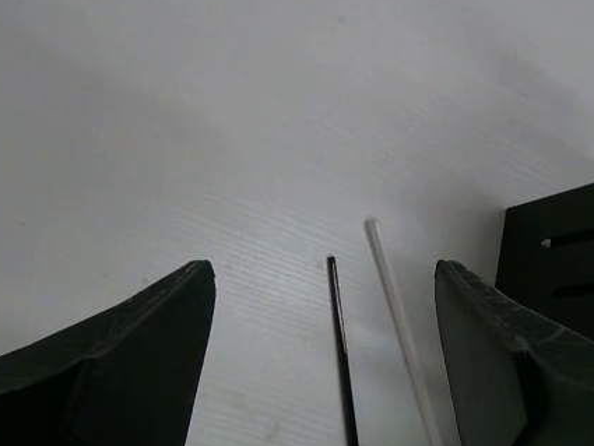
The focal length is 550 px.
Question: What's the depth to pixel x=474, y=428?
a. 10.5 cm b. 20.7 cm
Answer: a

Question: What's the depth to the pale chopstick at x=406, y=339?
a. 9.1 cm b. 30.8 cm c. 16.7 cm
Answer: b

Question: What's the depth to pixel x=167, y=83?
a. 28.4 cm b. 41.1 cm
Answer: a

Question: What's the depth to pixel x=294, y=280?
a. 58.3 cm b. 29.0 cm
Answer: b

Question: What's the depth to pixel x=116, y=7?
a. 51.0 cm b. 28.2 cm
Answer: b

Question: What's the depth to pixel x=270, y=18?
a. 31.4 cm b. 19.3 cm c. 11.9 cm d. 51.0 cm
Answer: a

